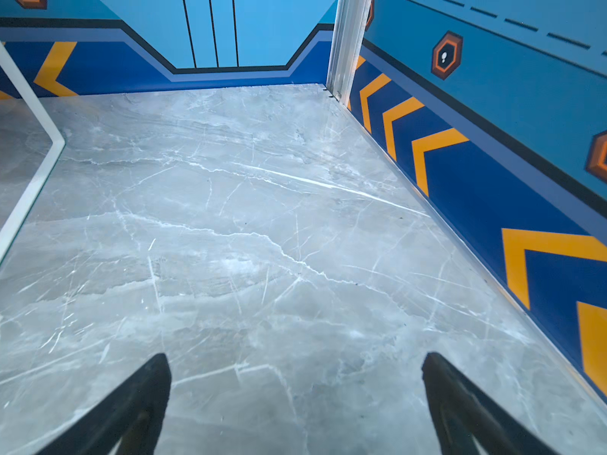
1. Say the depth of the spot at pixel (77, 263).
Approximately 20.2cm
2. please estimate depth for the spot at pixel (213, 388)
Approximately 16.2cm
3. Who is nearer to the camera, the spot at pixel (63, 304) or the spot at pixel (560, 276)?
The spot at pixel (63, 304)
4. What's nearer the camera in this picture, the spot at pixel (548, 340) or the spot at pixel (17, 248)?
The spot at pixel (17, 248)
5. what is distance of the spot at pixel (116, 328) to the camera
Approximately 17.6cm
